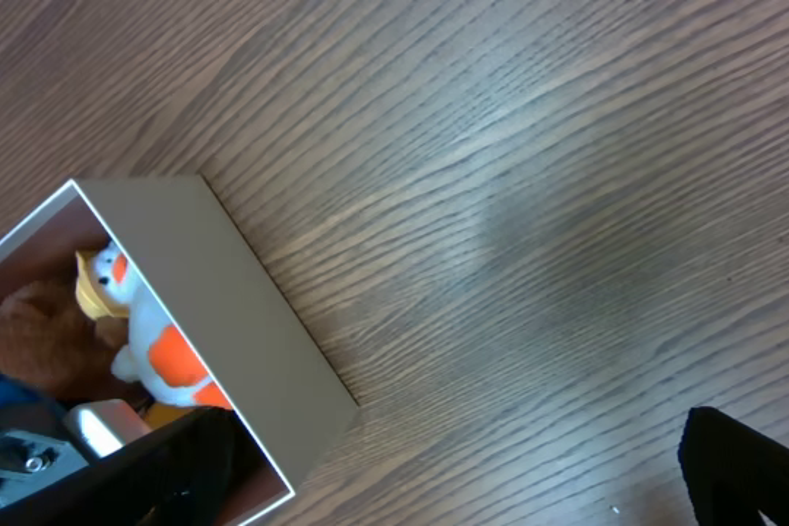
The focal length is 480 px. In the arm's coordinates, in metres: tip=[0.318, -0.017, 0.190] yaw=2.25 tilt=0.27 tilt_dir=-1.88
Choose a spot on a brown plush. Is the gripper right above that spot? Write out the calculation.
Brown plush: pixel (51, 349)
Going straight down, the gripper lands at: (500, 252)
Gap right in the picture ~ -0.270 m
Gap up in the picture ~ -0.060 m
Picture right, in the arm's axes = (cos(yaw), sin(yaw)) = (cos(2.25), sin(2.25)) = (-0.628, 0.778)
Picture up, in the arm's axes = (-sin(yaw), cos(yaw)) = (-0.778, -0.628)
Move = gap right * picture right + gap up * picture up = -0.270 * (-0.628, 0.778) + (-0.060) * (-0.778, -0.628) = (0.216, -0.172) m
New position = tip + move = (0.318, -0.017) + (0.216, -0.172) = (0.534, -0.189) m
Length of the move = sqrt(0.216**2 + (-0.172)**2) = 0.276 m
Lined up (within 0.02 m)? 0.276 >= 0.02, so no
